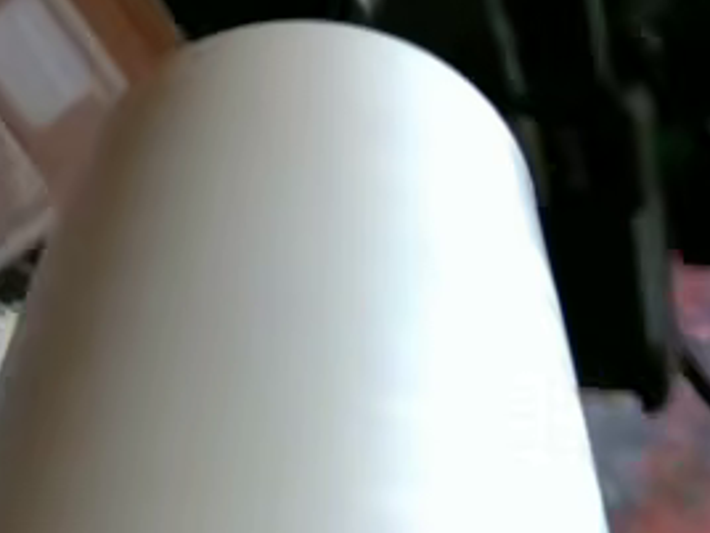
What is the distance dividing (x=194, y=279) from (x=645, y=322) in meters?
0.11

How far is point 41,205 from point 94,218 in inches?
21.76

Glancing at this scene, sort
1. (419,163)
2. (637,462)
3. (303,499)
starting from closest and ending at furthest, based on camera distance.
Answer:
(303,499) → (419,163) → (637,462)

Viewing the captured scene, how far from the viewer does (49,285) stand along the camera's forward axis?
0.09 m

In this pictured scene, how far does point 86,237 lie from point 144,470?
3.5 centimetres

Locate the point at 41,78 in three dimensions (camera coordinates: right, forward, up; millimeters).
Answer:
(-223, 590, 134)

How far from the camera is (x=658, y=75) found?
0.793ft

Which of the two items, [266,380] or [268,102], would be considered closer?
[266,380]

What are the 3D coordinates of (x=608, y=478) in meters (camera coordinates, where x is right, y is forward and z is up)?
(0.300, 1.073, -0.255)

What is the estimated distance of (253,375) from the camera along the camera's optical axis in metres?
0.07

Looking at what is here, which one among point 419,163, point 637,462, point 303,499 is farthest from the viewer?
point 637,462

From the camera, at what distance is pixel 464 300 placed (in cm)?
8.5

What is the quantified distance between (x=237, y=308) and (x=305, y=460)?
0.65 inches

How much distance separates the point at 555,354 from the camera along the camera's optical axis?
0.10 m

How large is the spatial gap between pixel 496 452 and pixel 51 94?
1.914 feet

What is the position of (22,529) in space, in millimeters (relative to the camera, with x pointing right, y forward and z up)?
(-27, 66, -21)

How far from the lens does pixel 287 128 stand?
0.306ft

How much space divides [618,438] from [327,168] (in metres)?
1.04

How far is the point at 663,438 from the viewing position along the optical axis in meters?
1.05

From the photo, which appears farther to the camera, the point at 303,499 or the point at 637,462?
the point at 637,462

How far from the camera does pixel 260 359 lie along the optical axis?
0.239ft

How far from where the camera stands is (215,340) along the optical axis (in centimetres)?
7.4

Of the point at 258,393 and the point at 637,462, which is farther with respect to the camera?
the point at 637,462
